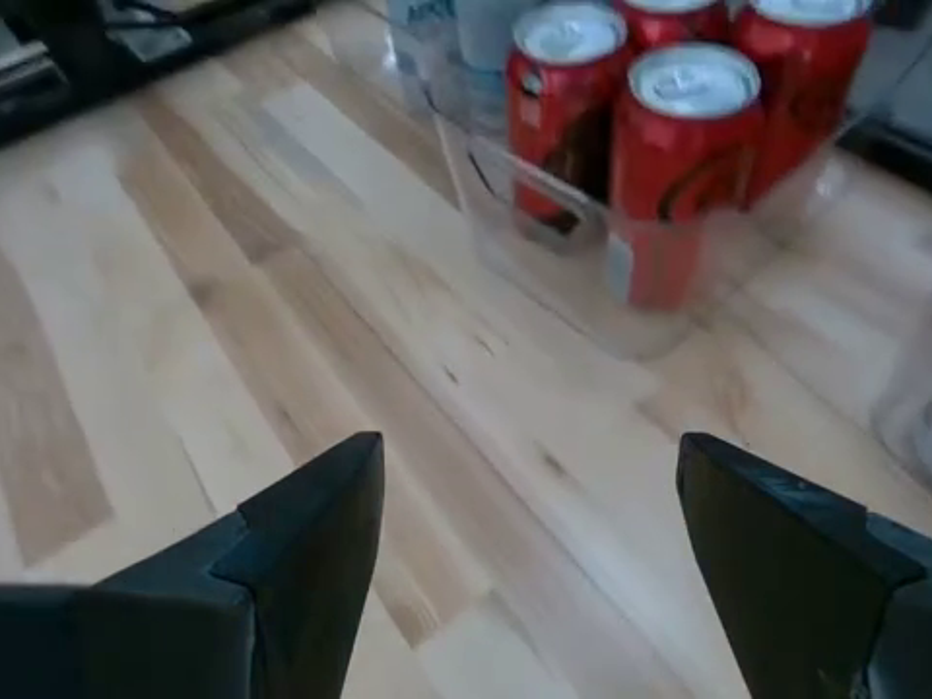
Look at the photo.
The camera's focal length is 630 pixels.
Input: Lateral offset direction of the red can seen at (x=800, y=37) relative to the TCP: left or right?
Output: right
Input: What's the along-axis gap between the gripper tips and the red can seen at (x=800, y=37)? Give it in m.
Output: 0.229 metres
